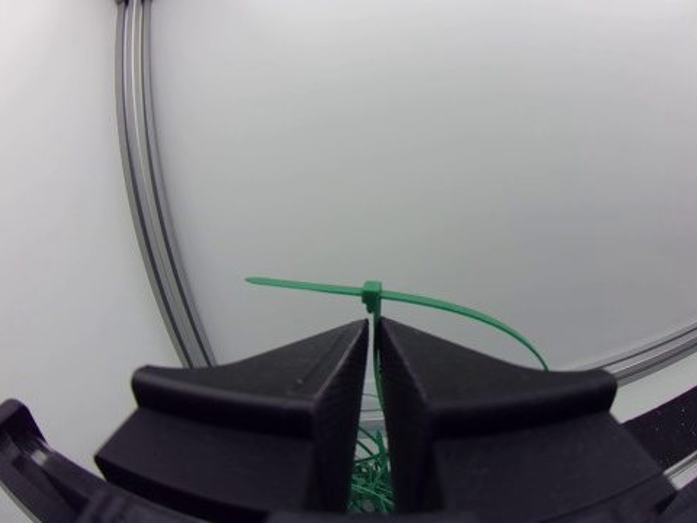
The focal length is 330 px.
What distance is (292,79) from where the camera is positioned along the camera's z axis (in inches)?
13.51

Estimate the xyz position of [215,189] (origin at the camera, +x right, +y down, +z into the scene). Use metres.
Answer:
(-0.176, -0.091, 0.401)

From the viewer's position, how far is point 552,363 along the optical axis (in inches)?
16.20

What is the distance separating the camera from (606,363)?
1.253 feet

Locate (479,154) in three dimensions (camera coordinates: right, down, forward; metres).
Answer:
(0.149, -0.121, 0.341)

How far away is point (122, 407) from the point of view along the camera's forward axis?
306mm

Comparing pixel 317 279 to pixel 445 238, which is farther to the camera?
pixel 317 279

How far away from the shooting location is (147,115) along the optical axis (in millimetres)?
351

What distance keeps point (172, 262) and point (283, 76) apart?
0.279 meters

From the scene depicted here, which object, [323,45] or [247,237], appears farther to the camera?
[247,237]

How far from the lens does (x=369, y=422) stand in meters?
0.424

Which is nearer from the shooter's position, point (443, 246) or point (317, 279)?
point (443, 246)

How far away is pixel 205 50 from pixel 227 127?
0.391 feet

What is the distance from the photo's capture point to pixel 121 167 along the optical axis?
0.350 meters

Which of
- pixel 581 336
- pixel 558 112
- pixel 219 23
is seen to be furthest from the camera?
pixel 581 336

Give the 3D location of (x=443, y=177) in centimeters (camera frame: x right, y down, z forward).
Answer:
(10.8, -9.5, 35.6)

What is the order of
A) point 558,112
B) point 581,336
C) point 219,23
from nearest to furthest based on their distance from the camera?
point 558,112
point 219,23
point 581,336

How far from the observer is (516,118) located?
0.319 m

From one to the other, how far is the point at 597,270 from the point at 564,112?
0.219 m

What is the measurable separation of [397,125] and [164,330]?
414 mm

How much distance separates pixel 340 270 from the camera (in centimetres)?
41.0

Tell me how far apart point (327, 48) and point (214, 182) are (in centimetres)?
22.0

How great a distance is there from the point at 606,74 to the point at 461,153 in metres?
0.242
